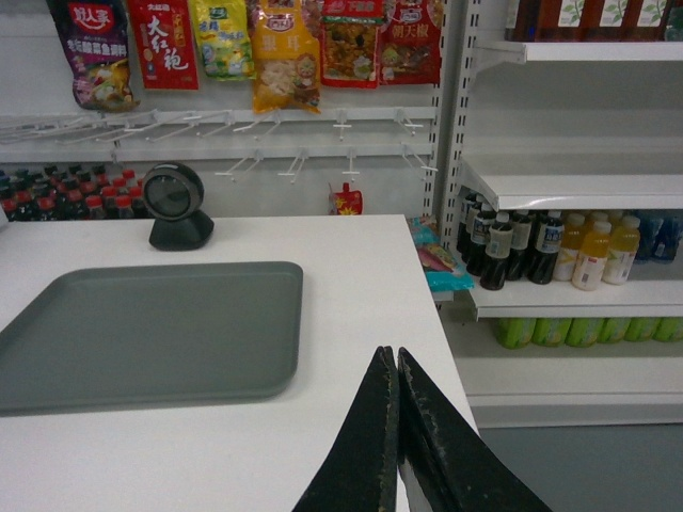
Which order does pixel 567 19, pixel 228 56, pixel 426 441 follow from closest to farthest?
1. pixel 426 441
2. pixel 567 19
3. pixel 228 56

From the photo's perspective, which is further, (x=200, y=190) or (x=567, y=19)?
(x=567, y=19)

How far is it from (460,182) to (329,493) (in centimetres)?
122.3

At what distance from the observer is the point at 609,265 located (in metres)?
1.091

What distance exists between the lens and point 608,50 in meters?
0.771

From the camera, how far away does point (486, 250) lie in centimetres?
108.9

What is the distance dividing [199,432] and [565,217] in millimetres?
1011

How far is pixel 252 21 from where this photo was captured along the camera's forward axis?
993 millimetres

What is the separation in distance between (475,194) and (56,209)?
1.073m

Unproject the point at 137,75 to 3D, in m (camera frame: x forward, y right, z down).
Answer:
(1.067, -0.535, -0.472)

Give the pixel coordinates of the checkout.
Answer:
[352,277]

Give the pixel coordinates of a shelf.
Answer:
(576, 187)

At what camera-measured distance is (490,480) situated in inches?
2.50

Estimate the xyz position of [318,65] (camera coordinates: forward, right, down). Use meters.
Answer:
(1.038, -0.077, -0.481)

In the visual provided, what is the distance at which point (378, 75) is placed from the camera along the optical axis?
3.511 feet

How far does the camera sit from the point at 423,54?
102.9 cm

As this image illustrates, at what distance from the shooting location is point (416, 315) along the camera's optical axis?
54.7cm

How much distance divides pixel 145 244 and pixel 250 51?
1.890 ft

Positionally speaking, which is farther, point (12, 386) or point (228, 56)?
point (228, 56)
